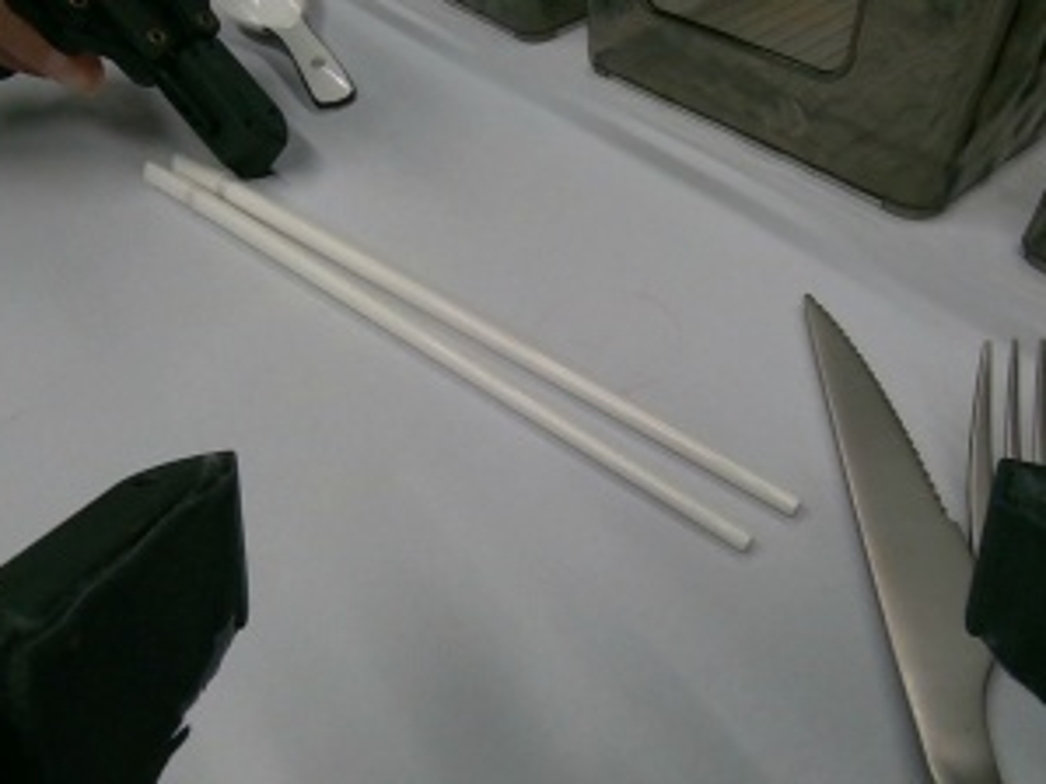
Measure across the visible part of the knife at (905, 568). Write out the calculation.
Physical size ≈ 2.0 cm
Edges: (872, 578), (967, 552)
Size in pixels = √((967 − 872)² + (578 − 552)²) = 98 px
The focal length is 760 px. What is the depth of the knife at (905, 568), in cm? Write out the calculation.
Depth = focal length × physical size ÷ size in pixels = 760 × 2.0 ÷ 98 = 15.5 cm
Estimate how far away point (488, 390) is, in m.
0.20
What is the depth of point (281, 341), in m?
0.22
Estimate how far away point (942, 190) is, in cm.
21.2
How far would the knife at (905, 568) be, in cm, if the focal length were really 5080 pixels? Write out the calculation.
Depth = focal length × physical size ÷ size in pixels = 5080 × 2.0 ÷ 98 = 103.7 cm
